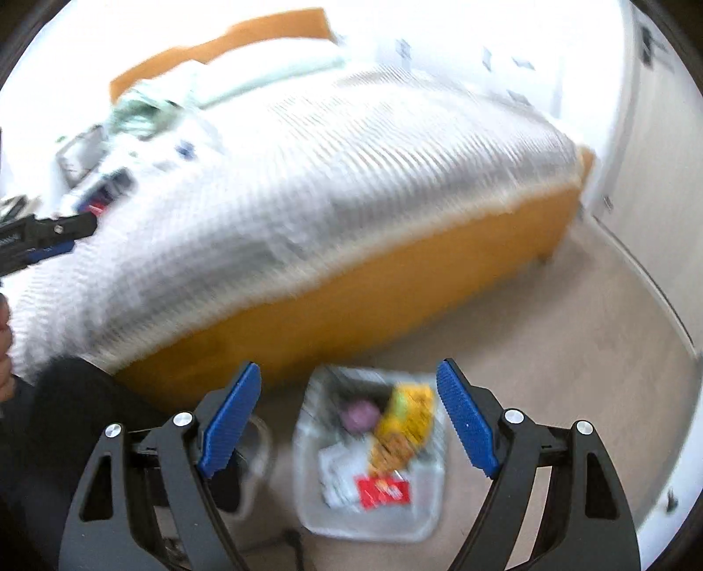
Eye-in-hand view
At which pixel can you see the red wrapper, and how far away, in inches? (383, 493), 14.4 in
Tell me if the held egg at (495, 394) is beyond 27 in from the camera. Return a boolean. No held egg visible.
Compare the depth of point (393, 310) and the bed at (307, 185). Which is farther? Point (393, 310).
